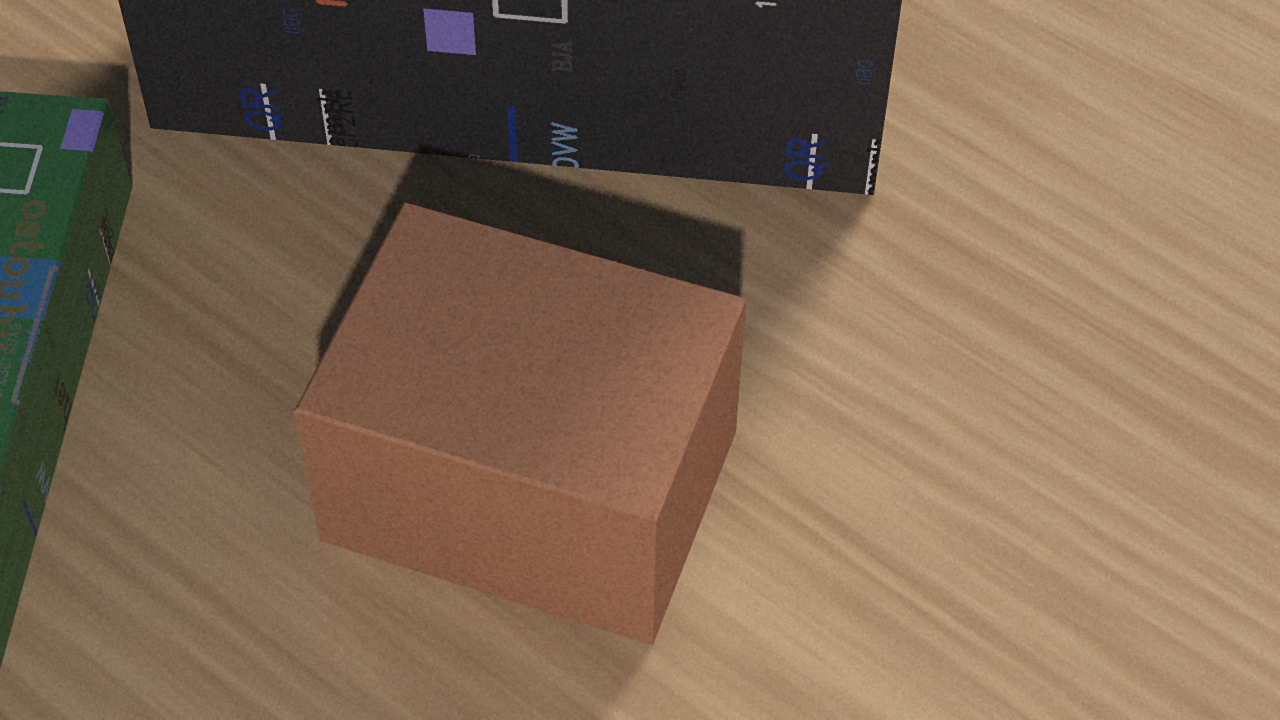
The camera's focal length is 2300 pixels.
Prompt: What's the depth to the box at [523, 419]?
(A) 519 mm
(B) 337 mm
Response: (A)

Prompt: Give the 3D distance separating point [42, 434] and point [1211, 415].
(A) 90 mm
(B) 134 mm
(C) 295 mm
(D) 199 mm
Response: (C)

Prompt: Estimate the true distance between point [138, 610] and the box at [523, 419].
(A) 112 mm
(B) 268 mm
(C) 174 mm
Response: (A)

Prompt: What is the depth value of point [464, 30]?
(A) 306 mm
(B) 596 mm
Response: (B)

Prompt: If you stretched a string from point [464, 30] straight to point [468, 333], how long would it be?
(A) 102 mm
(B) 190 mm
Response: (A)

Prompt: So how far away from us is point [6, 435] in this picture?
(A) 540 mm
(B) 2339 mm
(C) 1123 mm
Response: (A)

